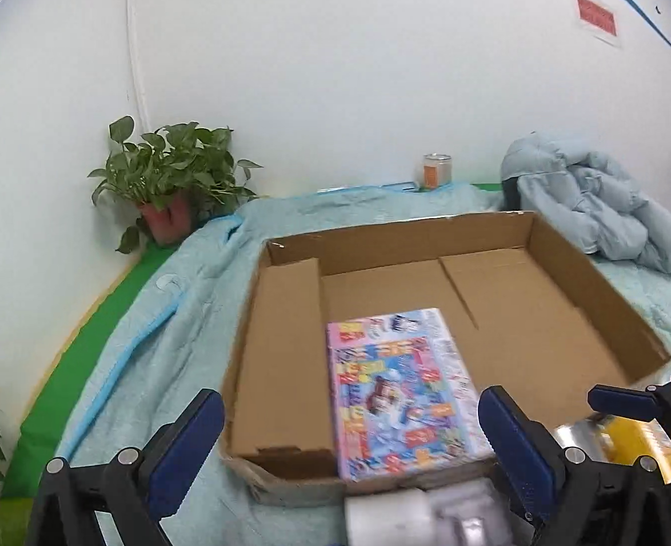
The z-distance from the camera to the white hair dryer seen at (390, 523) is 15 cm.
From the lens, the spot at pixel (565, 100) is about 75 cm away.
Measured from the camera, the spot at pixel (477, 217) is 45 cm away.
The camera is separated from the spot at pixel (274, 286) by 38 cm.
